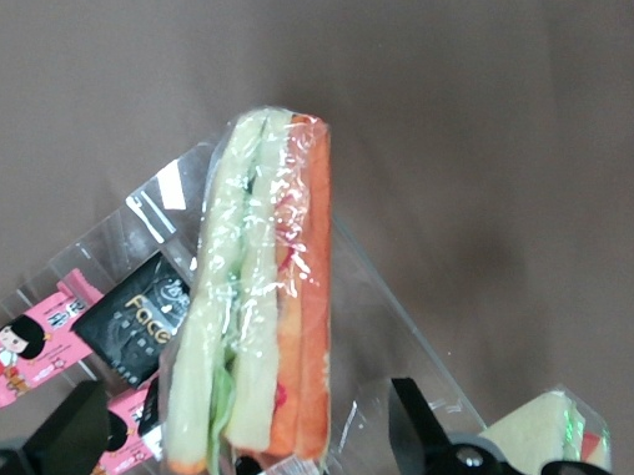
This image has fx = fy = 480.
**How far is the sandwich at pixel (x=251, y=307) in front of your fingers, counting only the direction they point? Measure in millimeters. Roughly is fine. Digits only.**
7

**Report the horizontal and vertical correction that brings the gripper in line with the sandwich at pixel (x=251, y=307). Measure in millimeters. Roughly is fine. Digits only. Count left and up as positive.**
(1, 23)

